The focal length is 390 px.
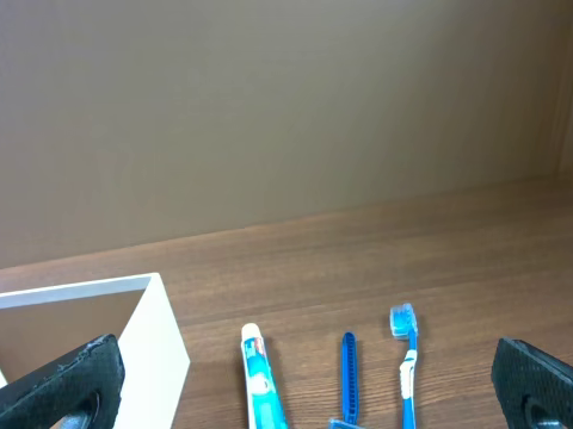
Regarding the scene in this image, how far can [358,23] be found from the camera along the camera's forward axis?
52.4cm

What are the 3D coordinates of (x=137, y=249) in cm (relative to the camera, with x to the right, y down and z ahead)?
(-22.8, 5.4, 62.0)

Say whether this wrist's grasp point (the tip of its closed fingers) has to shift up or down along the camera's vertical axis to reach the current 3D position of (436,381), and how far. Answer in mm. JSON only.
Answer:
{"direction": "down", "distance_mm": 102}

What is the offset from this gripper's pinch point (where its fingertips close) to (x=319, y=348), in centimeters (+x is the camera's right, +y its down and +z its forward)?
(2.4, 9.2, 26.8)

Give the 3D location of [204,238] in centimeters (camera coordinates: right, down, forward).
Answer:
(-12.6, 3.8, 62.0)

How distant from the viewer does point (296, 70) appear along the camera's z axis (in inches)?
21.35

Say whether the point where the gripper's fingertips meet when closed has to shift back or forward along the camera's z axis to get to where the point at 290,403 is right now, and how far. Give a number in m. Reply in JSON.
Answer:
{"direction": "forward", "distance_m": 0.217}

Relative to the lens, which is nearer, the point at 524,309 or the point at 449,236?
the point at 524,309

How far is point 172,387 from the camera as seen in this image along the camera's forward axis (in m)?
0.322

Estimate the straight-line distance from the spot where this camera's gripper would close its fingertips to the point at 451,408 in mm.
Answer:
247

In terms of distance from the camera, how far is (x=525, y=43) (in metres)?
0.555

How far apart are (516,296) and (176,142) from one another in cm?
47.6

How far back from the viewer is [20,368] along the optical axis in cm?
36.8

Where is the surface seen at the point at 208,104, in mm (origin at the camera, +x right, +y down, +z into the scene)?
(-108, -155, 551)

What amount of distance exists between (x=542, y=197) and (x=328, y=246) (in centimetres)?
35.2

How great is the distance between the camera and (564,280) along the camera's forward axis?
0.389 metres

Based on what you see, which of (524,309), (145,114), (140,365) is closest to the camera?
(140,365)

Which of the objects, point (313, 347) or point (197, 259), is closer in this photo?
point (313, 347)

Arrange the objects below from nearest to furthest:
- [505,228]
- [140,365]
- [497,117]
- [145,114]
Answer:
[140,365]
[505,228]
[145,114]
[497,117]

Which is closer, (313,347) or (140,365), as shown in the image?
(140,365)

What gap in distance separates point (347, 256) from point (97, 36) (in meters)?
0.423

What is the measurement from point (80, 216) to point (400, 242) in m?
0.471

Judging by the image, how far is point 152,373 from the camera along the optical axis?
290mm

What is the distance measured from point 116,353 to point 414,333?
12.05 inches

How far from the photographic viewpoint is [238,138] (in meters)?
0.576

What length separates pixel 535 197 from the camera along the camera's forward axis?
57.8 cm

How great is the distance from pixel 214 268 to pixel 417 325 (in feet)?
0.910
